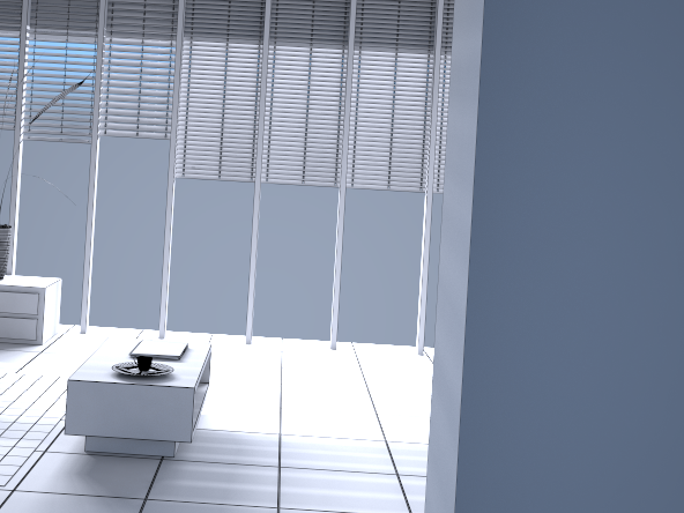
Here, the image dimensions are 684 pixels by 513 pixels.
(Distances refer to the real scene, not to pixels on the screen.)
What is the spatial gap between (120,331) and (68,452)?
348 cm

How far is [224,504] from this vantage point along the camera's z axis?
4732mm

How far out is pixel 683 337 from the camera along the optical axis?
2353 millimetres

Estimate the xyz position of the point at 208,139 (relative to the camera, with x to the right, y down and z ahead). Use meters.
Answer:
(-1.12, -0.99, 8.49)

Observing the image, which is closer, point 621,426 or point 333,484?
point 621,426

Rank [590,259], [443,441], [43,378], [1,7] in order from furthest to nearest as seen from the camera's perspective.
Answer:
[1,7], [43,378], [590,259], [443,441]

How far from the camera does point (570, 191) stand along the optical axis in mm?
2308

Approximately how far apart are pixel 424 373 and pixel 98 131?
10.8 ft

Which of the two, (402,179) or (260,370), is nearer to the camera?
(260,370)

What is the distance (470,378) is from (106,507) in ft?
8.92

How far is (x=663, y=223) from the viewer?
7.63 ft

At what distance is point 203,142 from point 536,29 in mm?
6443

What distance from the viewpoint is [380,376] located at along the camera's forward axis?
7.71 metres

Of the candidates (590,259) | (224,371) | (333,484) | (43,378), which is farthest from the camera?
(224,371)

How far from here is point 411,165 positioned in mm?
8602

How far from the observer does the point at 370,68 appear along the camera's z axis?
849cm

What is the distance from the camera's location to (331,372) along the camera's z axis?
7.69 metres

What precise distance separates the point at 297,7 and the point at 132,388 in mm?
4285

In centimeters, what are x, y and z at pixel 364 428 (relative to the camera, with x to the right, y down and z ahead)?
(13, 101, 622)

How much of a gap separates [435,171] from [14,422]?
423 cm

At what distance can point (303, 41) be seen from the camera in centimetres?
844

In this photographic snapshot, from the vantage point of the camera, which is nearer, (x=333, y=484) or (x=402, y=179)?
(x=333, y=484)

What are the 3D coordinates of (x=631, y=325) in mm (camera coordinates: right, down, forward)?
(639, 148, 2346)
